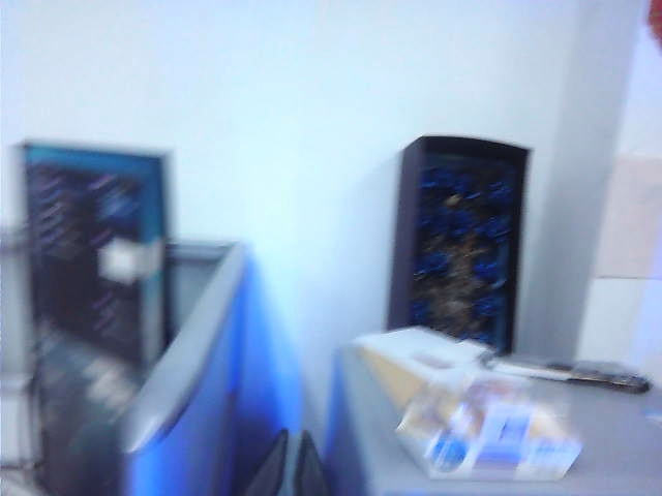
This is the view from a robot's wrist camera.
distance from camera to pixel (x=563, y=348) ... 877 mm
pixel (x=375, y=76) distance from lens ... 896 mm
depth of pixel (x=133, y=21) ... 827 mm
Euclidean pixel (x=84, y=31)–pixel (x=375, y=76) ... 520 mm
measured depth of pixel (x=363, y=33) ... 881 mm
